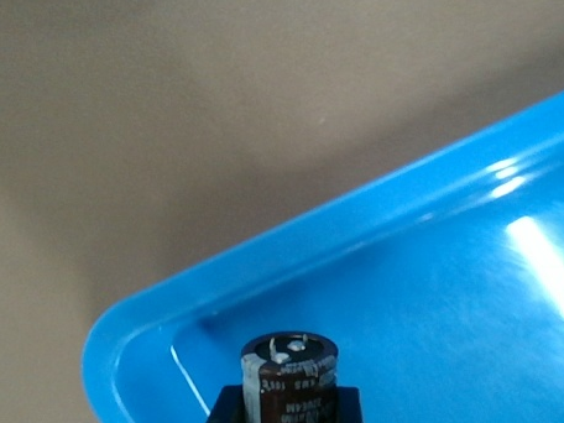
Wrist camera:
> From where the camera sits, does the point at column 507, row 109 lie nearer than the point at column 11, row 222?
yes
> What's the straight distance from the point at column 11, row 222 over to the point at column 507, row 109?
20.0 cm
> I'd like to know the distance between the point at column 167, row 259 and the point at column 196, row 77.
7.2 cm
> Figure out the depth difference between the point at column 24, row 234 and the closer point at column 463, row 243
3.7 cm
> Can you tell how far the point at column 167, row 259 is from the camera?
19.8 cm
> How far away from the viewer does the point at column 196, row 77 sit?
18.2 cm
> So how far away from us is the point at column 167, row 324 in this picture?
16.8 cm
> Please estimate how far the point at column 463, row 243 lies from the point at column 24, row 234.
17.8 cm
